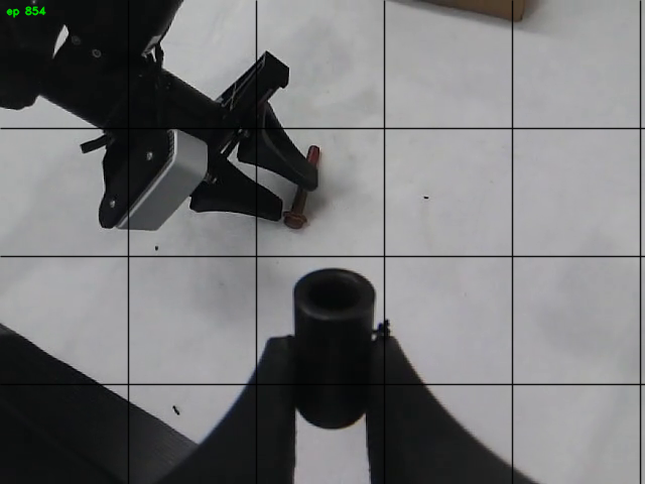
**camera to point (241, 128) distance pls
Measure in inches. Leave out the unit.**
12.8

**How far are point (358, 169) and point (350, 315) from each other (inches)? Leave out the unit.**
13.1

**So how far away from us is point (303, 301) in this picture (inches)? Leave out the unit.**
4.0

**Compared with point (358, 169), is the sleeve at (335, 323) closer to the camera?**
Yes

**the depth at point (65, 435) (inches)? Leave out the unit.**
16.1

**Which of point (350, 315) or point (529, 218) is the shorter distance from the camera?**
point (350, 315)

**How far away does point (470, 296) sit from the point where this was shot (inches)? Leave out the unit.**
14.8

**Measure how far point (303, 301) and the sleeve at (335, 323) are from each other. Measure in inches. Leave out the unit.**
0.3

